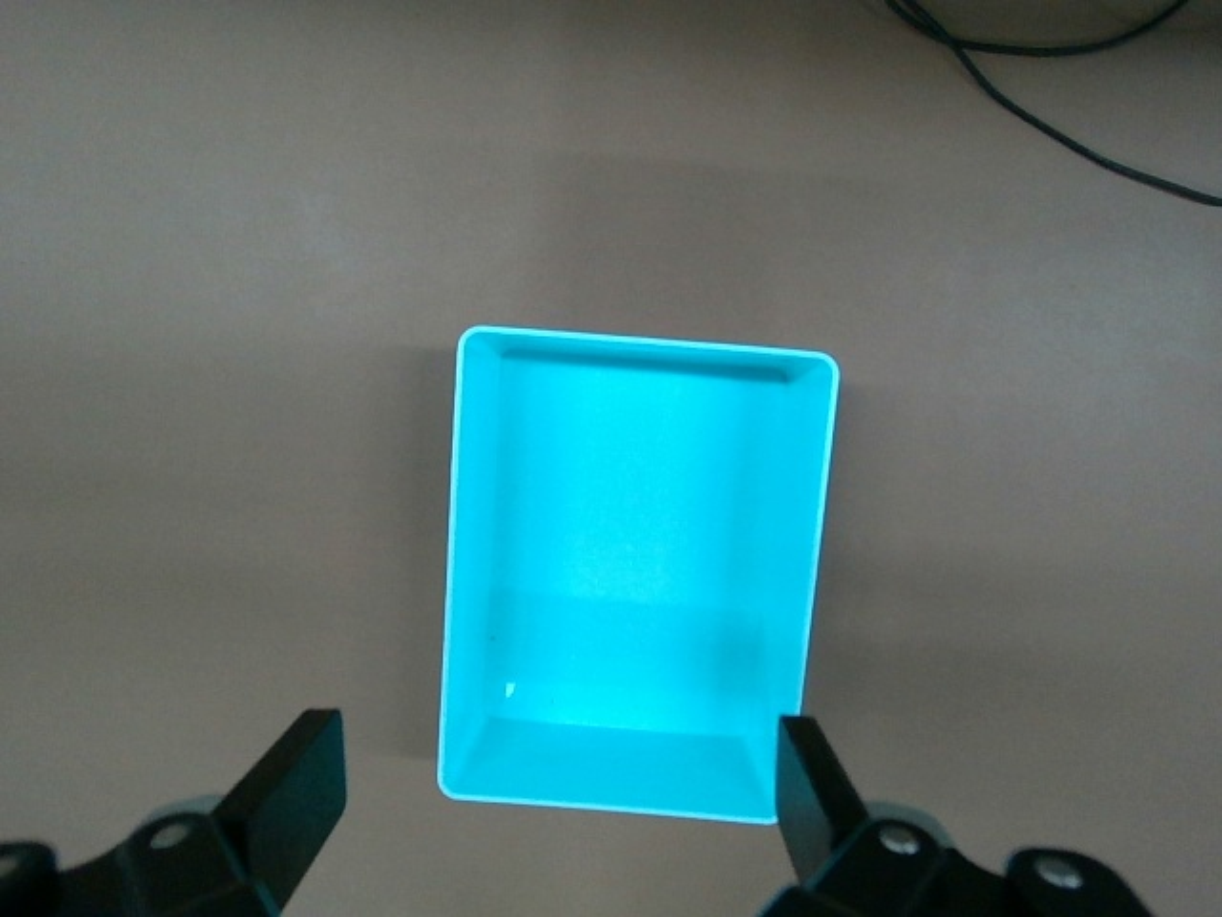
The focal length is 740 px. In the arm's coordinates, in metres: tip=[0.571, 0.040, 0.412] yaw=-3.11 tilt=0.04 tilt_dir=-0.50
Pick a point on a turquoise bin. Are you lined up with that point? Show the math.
Turquoise bin: pixel (638, 478)
Spot straight below the gripper: (615, 486)
Gap right in the image: about 0.018 m
Gap up in the image: about 0.006 m
Image right, in the arm's axes = (cos(yaw), sin(yaw)) = (cos(-3.11), sin(-3.11)) = (-1.000, -0.032)
Image up, in the arm's axes = (-sin(yaw), cos(yaw)) = (0.032, -1.000)
Move = gap right * image right + gap up * image up = 0.018 * (-1.000, -0.032) + 0.006 * (0.032, -1.000) = (-0.018, -0.007) m
Target = tip + move = (0.571, 0.040) + (-0.018, -0.007) = (0.553, 0.033) m
Length of the move = sqrt((-0.018)^2 + (-0.007)^2) = 0.019 m
Lined up (within 0.02 m)? 0.019 < 0.02, so yes
